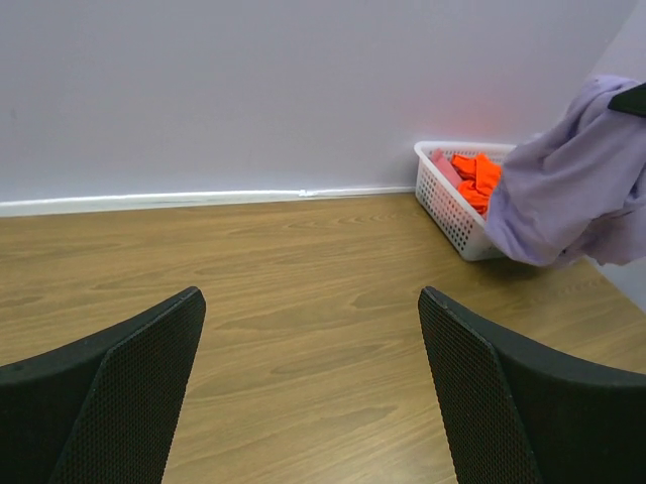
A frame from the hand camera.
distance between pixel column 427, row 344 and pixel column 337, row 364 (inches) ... 14.0
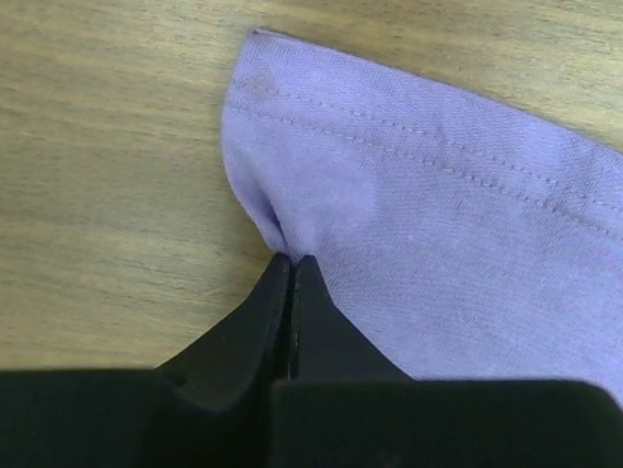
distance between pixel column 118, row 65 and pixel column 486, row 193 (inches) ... 3.7
